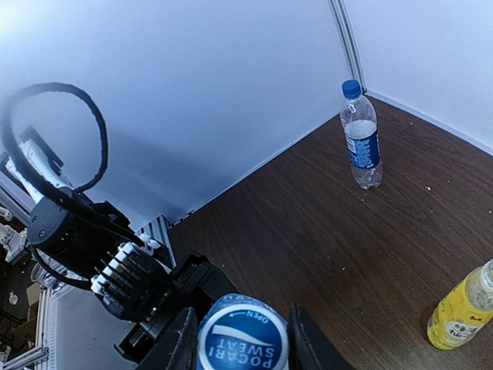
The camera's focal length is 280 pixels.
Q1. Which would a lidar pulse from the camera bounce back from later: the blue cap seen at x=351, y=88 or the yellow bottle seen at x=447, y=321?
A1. the blue cap

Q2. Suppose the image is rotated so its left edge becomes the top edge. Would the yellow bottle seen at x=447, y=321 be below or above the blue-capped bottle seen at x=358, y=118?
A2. below

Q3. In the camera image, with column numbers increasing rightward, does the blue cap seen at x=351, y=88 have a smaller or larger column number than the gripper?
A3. larger

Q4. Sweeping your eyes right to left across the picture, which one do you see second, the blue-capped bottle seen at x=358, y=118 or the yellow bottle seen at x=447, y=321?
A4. the blue-capped bottle

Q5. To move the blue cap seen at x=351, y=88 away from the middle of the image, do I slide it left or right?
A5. right

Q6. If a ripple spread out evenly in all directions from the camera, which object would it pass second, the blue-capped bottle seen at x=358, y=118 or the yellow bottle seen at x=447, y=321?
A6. the blue-capped bottle

